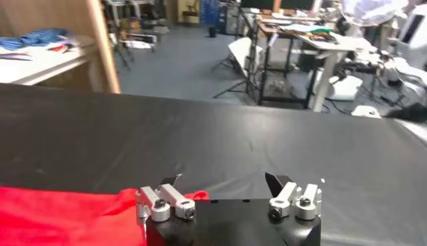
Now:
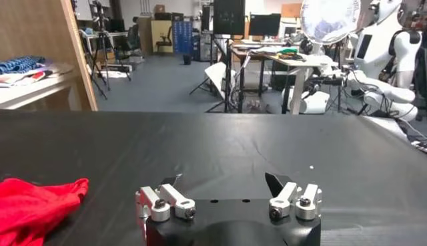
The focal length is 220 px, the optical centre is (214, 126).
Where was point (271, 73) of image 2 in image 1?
[299, 52]
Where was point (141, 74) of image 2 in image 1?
[165, 46]
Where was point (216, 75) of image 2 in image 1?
[240, 52]
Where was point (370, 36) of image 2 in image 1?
[421, 17]
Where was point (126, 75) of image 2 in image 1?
[150, 46]
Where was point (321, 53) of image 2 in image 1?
[358, 35]
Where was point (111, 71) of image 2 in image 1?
[136, 41]
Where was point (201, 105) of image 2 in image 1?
[222, 83]
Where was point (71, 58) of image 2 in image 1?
[93, 30]
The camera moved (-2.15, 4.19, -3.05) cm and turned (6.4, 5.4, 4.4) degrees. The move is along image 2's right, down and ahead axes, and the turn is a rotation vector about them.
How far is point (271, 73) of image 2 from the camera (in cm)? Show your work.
Match in image 1: (299, 52)
Lens distortion: small
Without the rotation = (299, 52) rotated by (-6.4, -5.4, -4.4) degrees = (269, 75)
Shift in x = 269 - 271 = -2 px, too small to triangulate
Depth ≈ 396.1 cm
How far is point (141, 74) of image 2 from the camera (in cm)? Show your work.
Match in image 1: (165, 46)
Lens distortion: small
Without the rotation = (165, 46) rotated by (-6.4, -5.4, -4.4) degrees = (140, 76)
Shift in y = 76 - 74 = 2 px, too small to triangulate
Depth ≈ 460.9 cm
